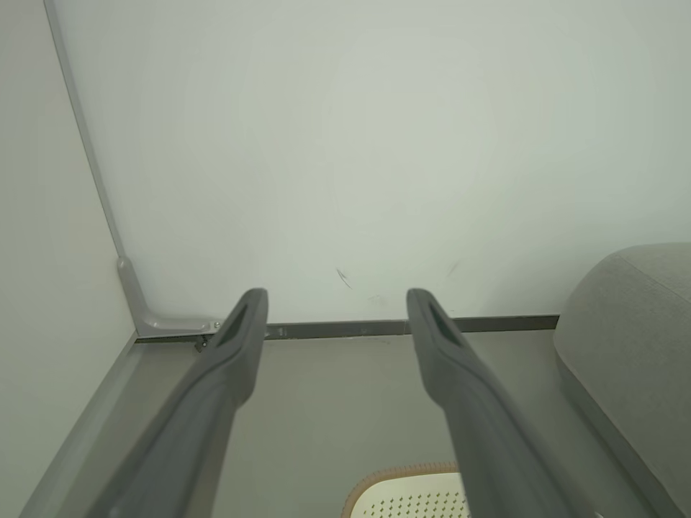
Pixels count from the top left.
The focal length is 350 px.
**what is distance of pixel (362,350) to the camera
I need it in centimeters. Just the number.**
89.1

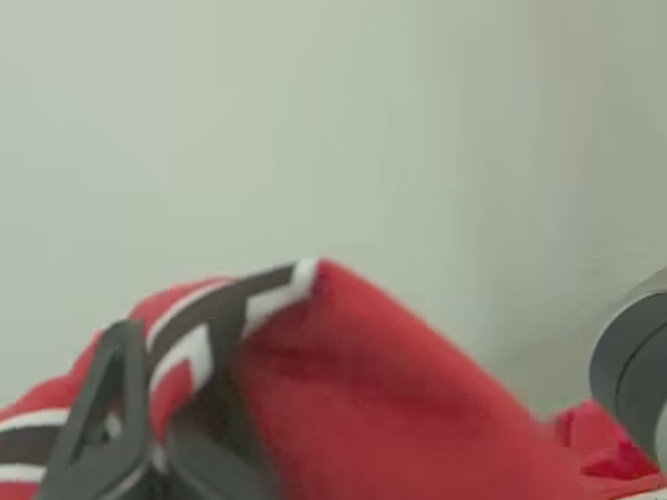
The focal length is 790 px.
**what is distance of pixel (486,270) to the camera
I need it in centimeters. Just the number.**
113.2

